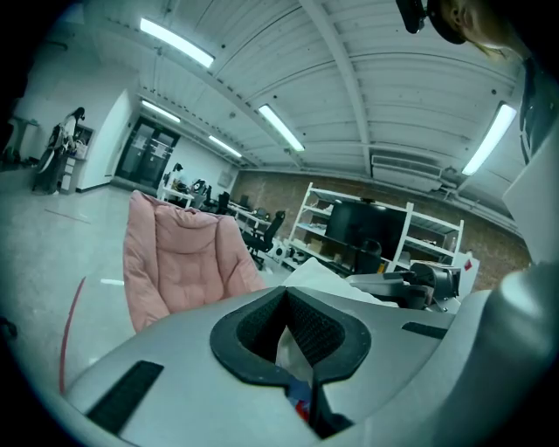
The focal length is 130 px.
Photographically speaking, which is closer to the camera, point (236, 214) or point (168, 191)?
point (168, 191)

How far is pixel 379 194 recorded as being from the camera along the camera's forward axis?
98.60 inches

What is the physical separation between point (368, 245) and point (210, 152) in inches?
239.79

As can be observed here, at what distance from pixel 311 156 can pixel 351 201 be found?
1869 millimetres

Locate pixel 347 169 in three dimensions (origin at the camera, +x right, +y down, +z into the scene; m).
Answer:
(1.724, -1.429, 3.209)

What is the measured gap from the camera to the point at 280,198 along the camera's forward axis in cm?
415.7

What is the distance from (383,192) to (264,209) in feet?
10.366

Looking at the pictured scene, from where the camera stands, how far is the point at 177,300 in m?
0.431

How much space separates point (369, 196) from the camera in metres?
2.634

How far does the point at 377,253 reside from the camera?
4.299ft

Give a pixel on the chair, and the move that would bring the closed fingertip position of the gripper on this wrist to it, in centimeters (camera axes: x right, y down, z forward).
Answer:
(184, 263), offset (-48.4, 14.3, 43.0)

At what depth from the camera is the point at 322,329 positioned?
0.244ft

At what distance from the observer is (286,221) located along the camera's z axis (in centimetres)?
384.3

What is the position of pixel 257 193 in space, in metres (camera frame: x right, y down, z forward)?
(-0.976, -1.124, 4.897)

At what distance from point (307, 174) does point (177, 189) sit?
10.727 ft

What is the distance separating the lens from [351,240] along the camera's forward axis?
2.043 metres

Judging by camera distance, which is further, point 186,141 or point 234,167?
point 234,167
